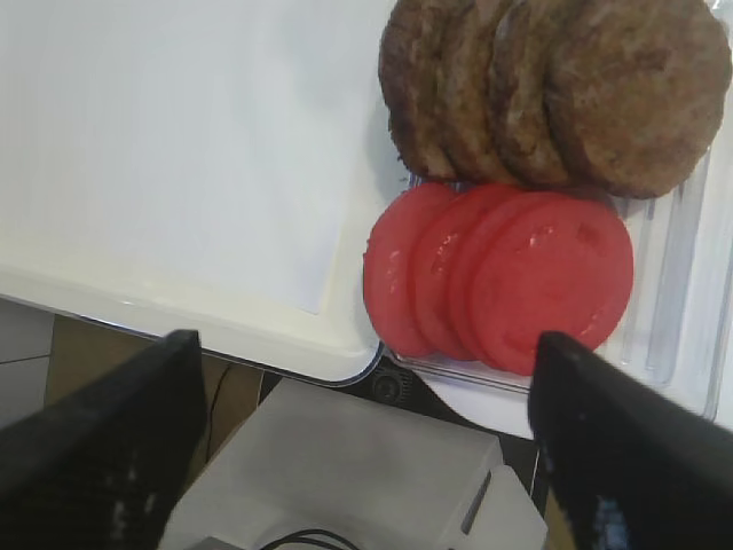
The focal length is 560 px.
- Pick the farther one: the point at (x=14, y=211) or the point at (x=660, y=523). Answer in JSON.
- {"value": "point at (x=14, y=211)"}
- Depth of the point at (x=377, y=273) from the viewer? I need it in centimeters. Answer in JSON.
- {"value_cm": 23.4}
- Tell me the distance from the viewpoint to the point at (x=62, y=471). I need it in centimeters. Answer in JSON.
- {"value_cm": 6.9}
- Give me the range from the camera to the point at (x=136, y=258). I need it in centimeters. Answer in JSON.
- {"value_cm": 35.0}
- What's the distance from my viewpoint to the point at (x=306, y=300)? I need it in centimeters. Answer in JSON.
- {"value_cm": 31.7}
